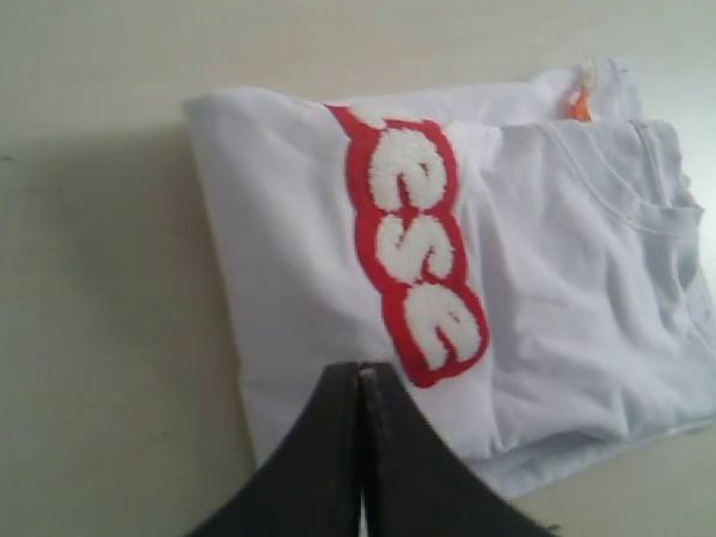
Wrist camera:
Estimate how far from the lens the point at <4, 54> is. Answer in cm.
26.4
Depth reading at the point at <470, 365> in cm?
28.7
In the actual world, the point at <633, 470> is how far from the point at <77, 246> in cm?
32.3
Check the photo: how much farther is the point at <633, 470> than the point at <17, 505> in cm?
12.4
